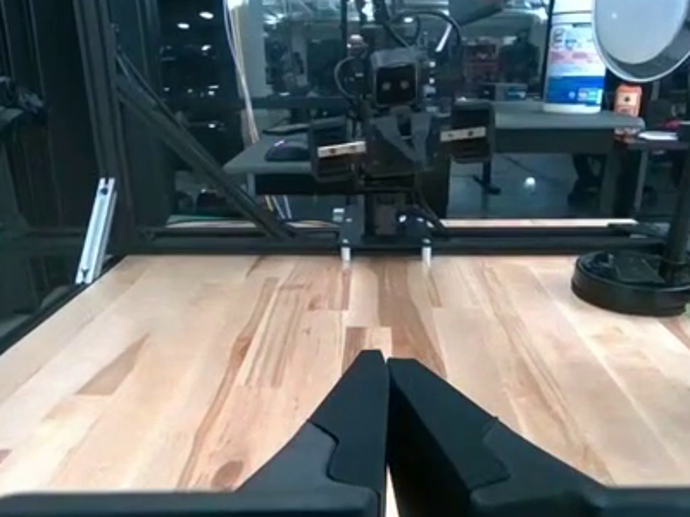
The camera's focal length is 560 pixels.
Let me know the depth of the point at [131, 428]. Answer: From the viewpoint of this photo, the point at [131, 428] is 15.6 inches away.
How far is the point at [490, 390] to the point at [526, 390]? Answer: In the real scene, the point at [490, 390] and the point at [526, 390] are separated by 1.1 inches, point to point.
Can you tell how far the point at [209, 311] is from the camera? Answer: The point at [209, 311] sits 23.2 inches from the camera.
The point at [526, 390] or the point at [397, 83]: which one is farther away from the camera? Answer: In this photo, of the point at [526, 390] and the point at [397, 83], the more distant one is the point at [397, 83].
The point at [109, 192] — depth? Answer: The range from the camera to the point at [109, 192] is 28.1 inches.
